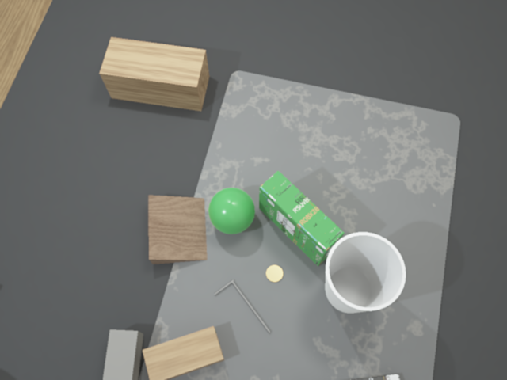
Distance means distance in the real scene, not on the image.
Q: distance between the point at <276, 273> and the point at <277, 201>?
around 9.9cm
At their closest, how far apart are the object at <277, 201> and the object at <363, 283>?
around 0.8cm
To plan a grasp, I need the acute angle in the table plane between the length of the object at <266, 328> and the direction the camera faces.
around 36 deg
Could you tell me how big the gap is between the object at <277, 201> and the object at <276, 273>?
around 3.5cm
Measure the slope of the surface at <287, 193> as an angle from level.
around 0 deg
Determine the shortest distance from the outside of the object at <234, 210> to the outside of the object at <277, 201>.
around 0.8cm
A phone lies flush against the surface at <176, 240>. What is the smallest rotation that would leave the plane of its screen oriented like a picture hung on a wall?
around 69 deg
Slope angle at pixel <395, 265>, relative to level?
around 83 deg
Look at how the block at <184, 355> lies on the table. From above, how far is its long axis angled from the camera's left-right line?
around 18 deg
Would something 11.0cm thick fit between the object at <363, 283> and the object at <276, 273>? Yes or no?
no
